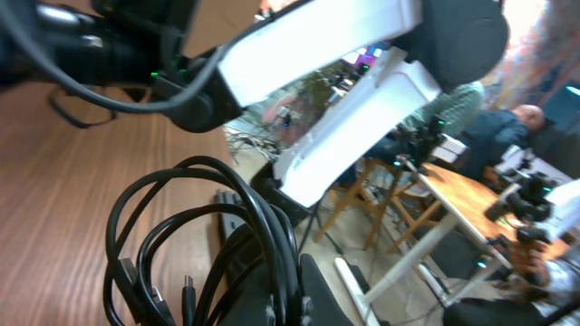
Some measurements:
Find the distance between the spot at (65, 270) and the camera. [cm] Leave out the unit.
31
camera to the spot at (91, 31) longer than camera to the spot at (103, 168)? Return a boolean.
false
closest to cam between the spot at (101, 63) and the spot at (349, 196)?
spot at (101, 63)
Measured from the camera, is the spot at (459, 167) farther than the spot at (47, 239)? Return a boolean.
true
